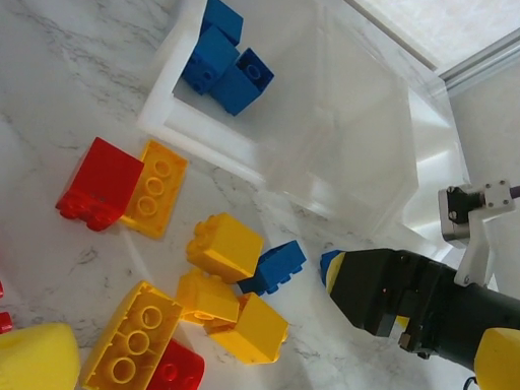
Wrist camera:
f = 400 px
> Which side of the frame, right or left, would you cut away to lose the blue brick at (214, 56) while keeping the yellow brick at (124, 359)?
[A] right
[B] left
A
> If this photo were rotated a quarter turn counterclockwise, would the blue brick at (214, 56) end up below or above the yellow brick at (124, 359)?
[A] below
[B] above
B
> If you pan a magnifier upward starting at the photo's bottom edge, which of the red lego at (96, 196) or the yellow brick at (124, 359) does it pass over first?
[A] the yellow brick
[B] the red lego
A
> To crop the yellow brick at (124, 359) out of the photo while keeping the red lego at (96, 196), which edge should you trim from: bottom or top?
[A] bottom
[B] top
A
